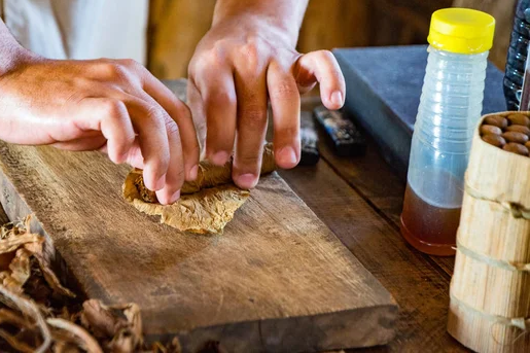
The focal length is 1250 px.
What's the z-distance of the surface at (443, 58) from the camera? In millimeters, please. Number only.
939
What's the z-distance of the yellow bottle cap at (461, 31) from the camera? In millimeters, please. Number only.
913
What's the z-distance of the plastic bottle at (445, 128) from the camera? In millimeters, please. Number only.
952
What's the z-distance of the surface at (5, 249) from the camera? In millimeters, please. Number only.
889
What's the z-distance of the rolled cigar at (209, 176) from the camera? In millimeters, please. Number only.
1008
